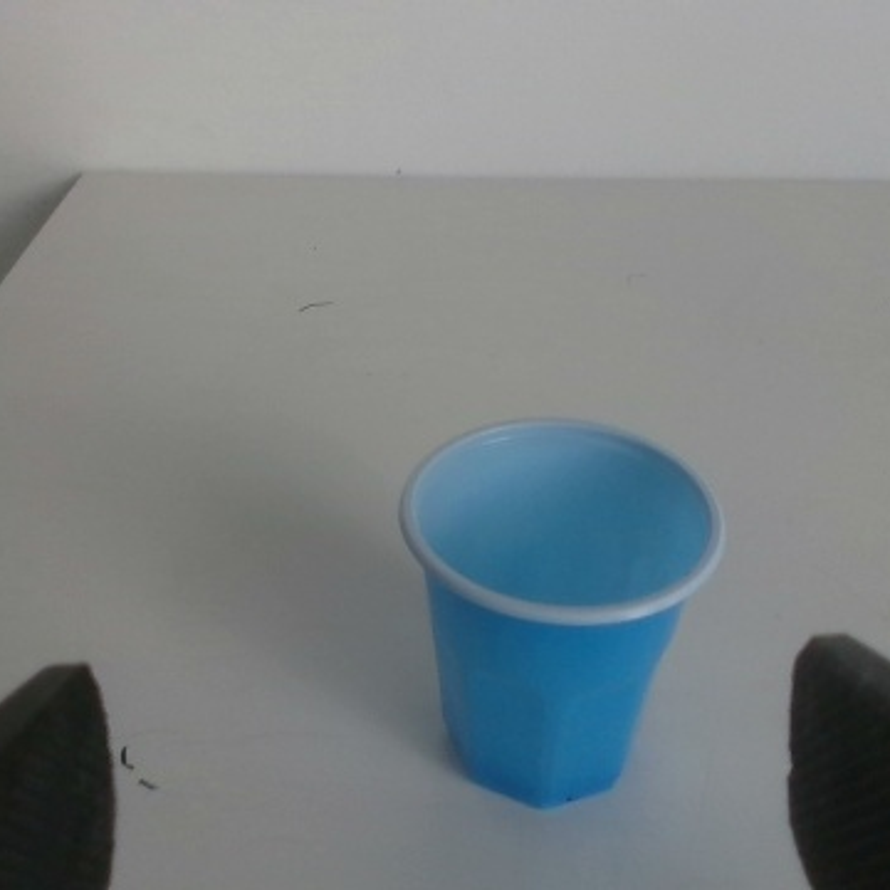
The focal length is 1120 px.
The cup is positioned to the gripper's right.
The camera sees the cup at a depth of 30.5 cm.
